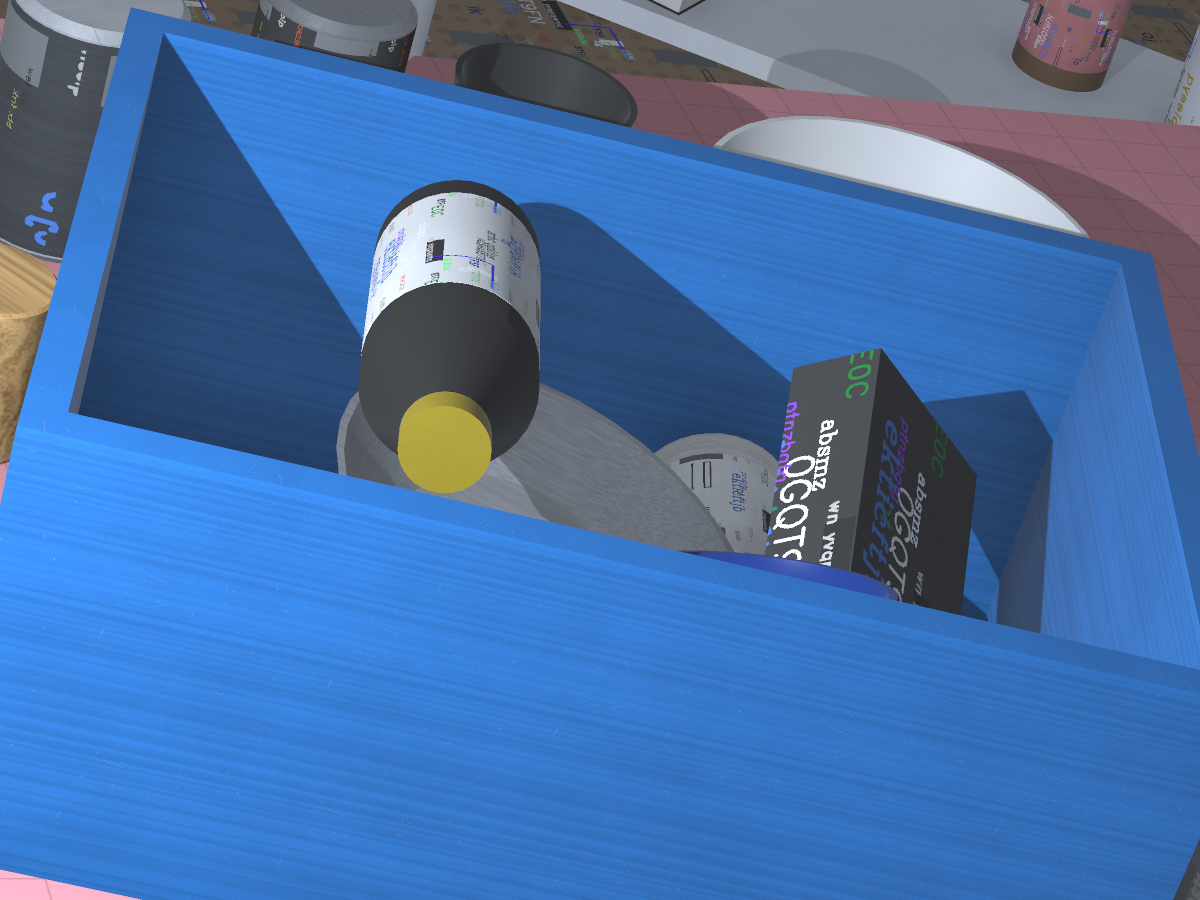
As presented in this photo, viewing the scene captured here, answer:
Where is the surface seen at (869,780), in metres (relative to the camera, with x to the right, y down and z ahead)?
(0.087, 0.107, 1.235)

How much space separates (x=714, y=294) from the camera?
57.83 inches

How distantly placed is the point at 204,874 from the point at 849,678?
0.735ft

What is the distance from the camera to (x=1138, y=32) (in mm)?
4317

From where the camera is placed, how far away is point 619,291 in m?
1.47

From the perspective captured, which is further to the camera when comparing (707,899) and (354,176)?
(354,176)

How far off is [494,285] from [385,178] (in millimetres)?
167

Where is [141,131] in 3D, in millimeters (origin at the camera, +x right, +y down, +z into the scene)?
(-172, -119, 1435)

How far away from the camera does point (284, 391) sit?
1494mm

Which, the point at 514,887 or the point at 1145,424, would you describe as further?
the point at 1145,424

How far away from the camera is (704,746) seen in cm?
122.8

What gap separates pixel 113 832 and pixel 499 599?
0.16 metres

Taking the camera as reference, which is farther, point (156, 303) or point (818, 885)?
point (156, 303)

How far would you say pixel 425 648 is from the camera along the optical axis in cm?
121.0

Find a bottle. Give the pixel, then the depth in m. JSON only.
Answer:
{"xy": [452, 332], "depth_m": 1.254}

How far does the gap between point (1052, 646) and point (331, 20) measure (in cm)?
49.5

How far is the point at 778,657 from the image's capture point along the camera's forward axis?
121.0cm

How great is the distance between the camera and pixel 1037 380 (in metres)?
1.49
